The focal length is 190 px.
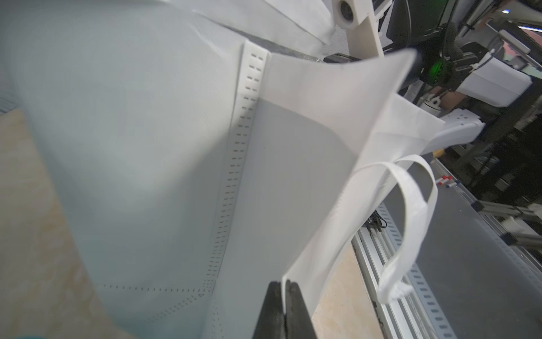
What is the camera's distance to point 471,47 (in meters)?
0.276

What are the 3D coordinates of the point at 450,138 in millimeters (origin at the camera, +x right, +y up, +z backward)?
(418, 93, -457)

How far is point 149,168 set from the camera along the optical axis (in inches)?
3.42

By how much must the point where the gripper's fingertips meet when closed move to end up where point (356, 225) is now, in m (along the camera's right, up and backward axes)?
(0.049, 0.024, -0.021)

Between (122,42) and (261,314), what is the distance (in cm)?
10.1

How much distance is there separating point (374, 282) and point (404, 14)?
37.3 centimetres

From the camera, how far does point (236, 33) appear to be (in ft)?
0.247

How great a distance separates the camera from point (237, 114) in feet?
0.297

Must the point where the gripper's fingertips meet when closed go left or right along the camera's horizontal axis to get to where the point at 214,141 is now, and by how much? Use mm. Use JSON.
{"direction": "left", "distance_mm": 31}

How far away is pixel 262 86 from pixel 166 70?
0.038 m

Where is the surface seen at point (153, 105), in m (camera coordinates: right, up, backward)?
(-0.049, 0.027, -0.076)

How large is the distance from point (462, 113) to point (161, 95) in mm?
597

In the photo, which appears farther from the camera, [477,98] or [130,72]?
[477,98]

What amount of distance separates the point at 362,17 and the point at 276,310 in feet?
0.745

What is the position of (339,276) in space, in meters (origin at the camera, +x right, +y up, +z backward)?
(0.108, -0.159, -0.330)

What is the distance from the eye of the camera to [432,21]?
233 mm

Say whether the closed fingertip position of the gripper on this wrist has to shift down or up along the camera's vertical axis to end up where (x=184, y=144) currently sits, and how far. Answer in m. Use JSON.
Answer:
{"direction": "up", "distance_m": 0.065}

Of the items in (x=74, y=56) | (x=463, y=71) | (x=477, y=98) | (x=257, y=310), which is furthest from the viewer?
(x=477, y=98)

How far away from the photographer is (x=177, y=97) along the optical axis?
77 mm

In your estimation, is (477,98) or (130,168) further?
(477,98)

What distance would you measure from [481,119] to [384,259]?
372 millimetres

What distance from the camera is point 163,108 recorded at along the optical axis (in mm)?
77

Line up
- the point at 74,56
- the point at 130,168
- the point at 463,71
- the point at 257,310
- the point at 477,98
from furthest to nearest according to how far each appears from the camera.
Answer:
1. the point at 477,98
2. the point at 463,71
3. the point at 257,310
4. the point at 130,168
5. the point at 74,56

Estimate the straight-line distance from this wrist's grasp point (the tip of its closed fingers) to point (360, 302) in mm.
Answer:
290

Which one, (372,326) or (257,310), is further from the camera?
(372,326)

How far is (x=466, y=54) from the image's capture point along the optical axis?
0.898ft

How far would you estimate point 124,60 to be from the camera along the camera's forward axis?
2.62 inches
